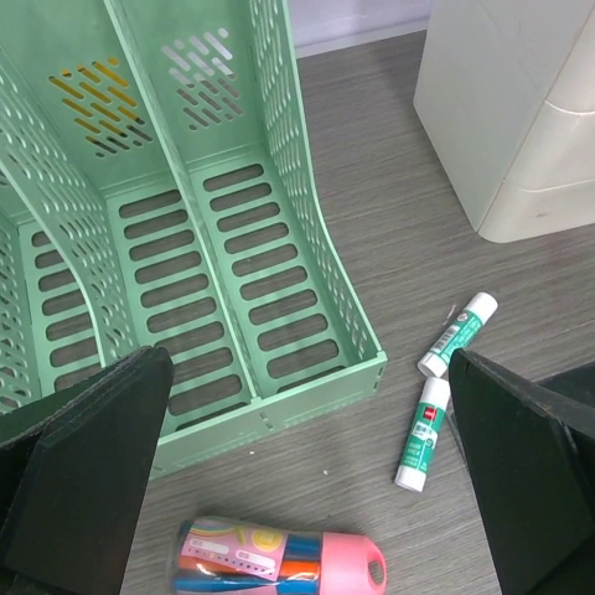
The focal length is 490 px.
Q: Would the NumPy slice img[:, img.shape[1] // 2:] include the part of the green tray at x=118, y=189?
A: no
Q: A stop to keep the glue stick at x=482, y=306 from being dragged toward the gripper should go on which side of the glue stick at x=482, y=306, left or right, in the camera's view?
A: left
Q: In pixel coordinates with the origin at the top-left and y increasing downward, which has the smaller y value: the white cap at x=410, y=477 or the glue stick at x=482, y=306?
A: the glue stick
